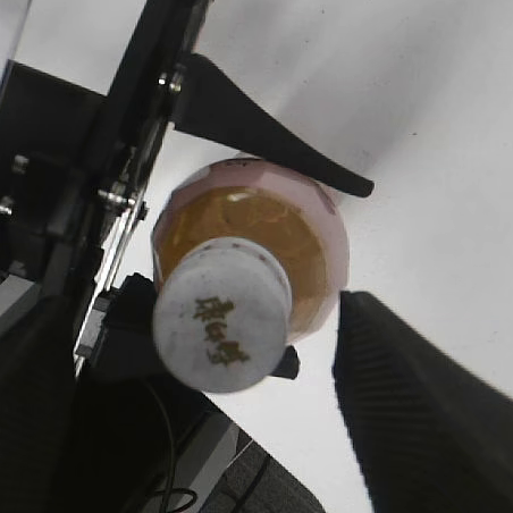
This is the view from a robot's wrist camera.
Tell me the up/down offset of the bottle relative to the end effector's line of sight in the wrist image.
Up by 0.6 cm.
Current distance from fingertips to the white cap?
About 0.7 cm.
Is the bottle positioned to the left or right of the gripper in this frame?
Right.
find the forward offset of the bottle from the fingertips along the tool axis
About 0.5 cm.
